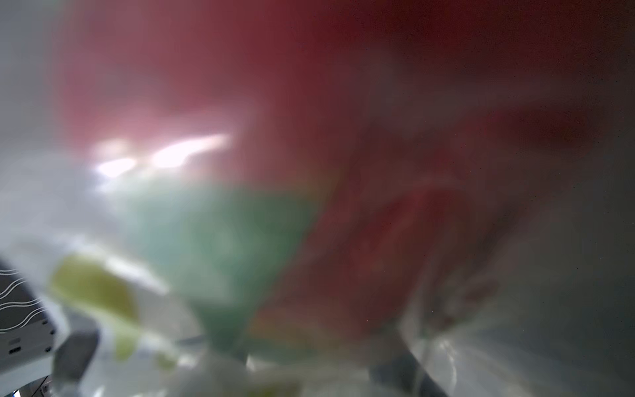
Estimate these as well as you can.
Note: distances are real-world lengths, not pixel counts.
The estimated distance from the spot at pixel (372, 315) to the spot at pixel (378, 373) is 0.023 m.
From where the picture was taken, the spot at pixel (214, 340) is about 0.101 m away.
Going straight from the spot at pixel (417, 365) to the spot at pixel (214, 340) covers 0.087 m.
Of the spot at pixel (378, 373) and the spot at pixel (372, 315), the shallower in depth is the spot at pixel (378, 373).
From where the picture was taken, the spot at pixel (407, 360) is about 0.089 m away.
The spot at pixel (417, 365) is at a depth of 0.089 m.
